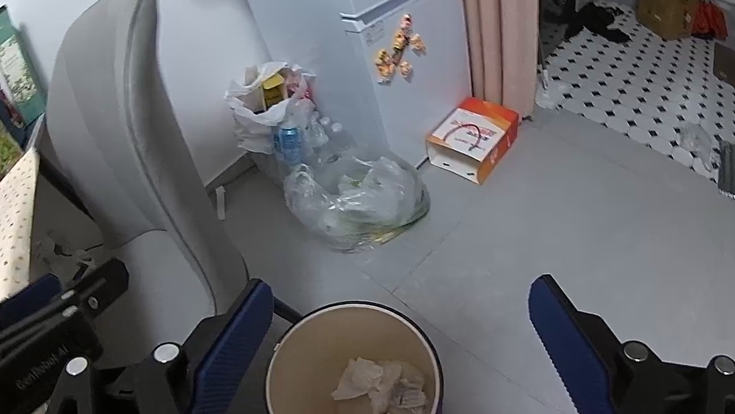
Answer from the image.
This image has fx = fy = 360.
Query: will need to grip the tissue box at (474, 137), how wide is it
A. 0.359 meters B. 0.227 meters
Result: B
Query: What is the distance between the camera and the tissue box at (474, 137)?
A. 1.125 meters B. 1.611 meters
Result: A
